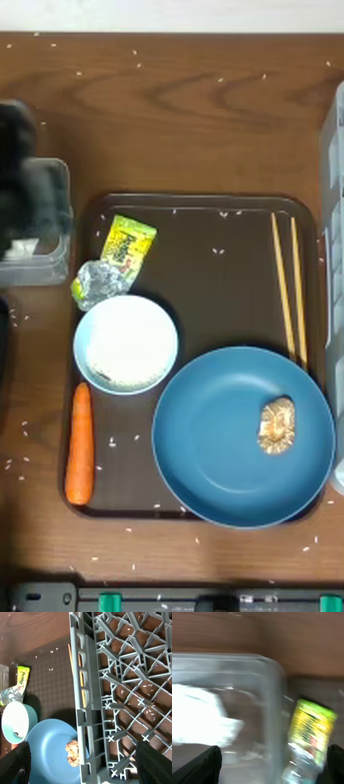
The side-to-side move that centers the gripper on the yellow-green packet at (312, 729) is 58 mm right.
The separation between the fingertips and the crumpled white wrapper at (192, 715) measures 149 mm.
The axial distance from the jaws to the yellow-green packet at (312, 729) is 119 mm.
